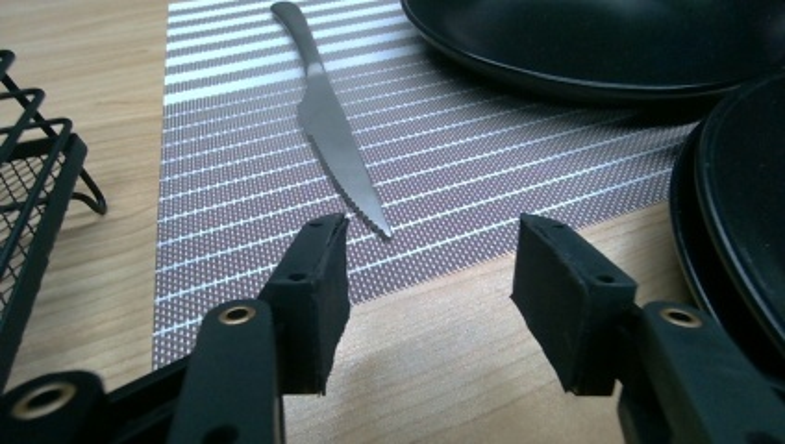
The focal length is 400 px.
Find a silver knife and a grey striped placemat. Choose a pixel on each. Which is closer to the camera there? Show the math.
Silver knife: pixel (319, 111), depth ≈ 20.2 cm
Grey striped placemat: pixel (480, 154), depth ≈ 18.1 cm
Comparison: 18.1 < 20.2
Answer: grey striped placemat
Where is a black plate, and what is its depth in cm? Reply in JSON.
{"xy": [606, 50], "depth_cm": 22.6}
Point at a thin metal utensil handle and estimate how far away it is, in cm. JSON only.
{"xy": [299, 24], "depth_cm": 26.6}
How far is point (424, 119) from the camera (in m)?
0.20
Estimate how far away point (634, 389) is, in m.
0.07
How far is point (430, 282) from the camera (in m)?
0.14
